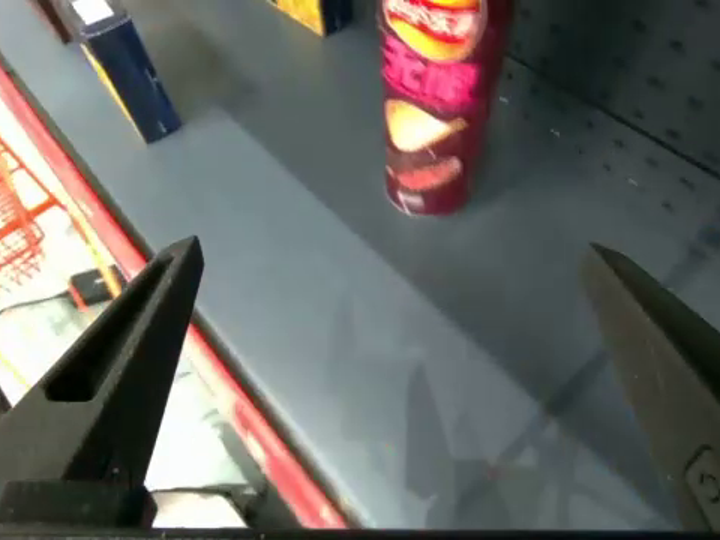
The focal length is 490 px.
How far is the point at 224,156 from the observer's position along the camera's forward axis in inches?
16.47

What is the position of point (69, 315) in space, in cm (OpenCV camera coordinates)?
(-81.1, 12.8, 136.7)

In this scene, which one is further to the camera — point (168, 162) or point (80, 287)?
point (80, 287)

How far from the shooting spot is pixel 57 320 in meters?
1.363

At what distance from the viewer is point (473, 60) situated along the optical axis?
25.2 centimetres

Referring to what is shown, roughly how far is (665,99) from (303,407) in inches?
11.63

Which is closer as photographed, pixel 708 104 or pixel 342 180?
pixel 708 104

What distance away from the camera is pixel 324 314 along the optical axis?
34.1 cm

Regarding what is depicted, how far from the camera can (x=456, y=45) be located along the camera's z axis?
0.803 ft

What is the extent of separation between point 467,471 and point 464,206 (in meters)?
0.193

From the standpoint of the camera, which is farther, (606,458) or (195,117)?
(195,117)

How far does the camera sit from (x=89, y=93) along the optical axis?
473mm

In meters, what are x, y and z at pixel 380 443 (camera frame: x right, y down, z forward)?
(0.012, 0.105, 0.298)

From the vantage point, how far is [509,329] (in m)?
0.332

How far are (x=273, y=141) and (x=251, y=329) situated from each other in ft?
0.569

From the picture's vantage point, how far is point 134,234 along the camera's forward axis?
0.389 meters

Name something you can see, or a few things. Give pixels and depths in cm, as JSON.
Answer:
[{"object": "can", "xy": [440, 104], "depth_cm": 27.8}]

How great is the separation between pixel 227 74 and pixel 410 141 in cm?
25.1
